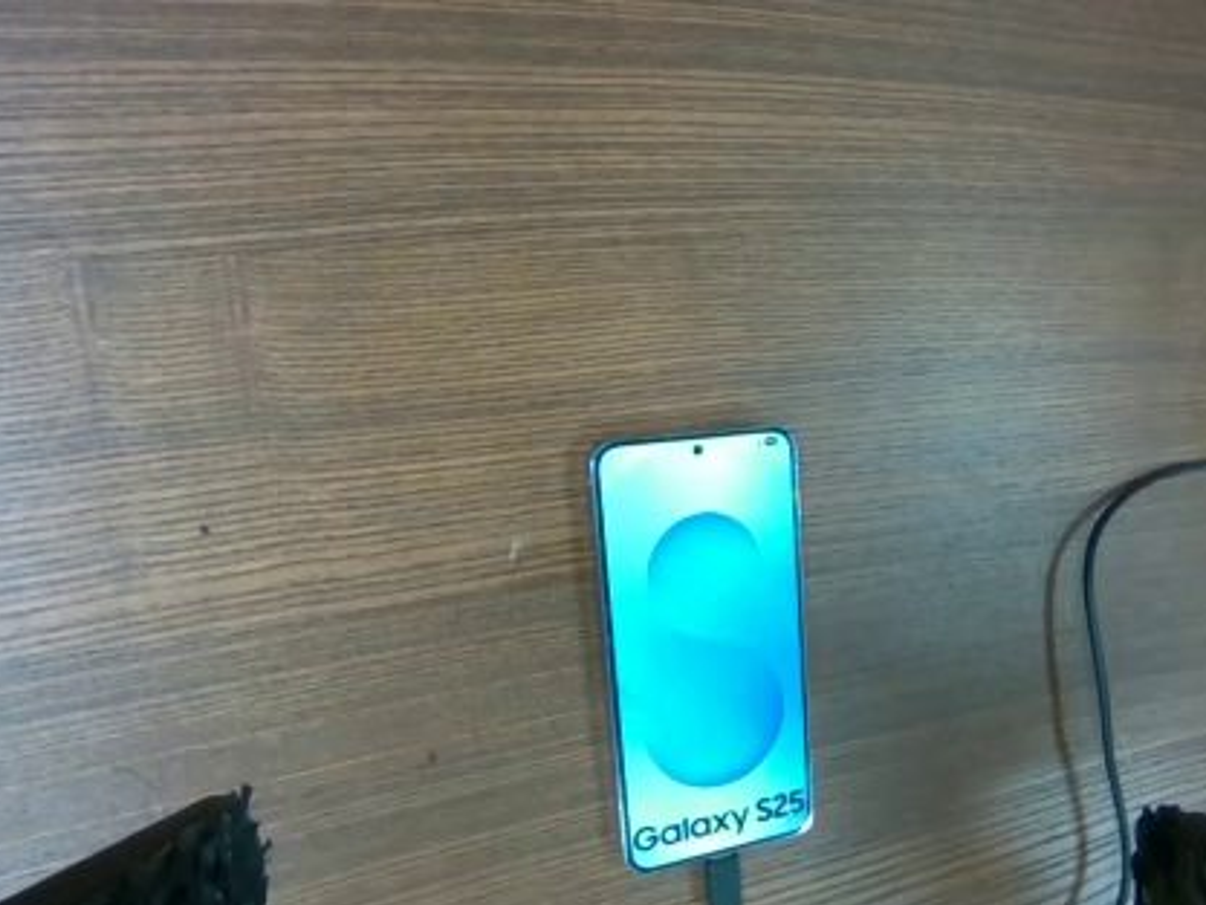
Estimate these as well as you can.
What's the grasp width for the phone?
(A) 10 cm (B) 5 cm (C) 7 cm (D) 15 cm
(C)
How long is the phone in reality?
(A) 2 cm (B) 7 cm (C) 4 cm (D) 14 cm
(D)
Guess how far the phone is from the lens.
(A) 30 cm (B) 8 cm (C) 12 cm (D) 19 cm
(A)
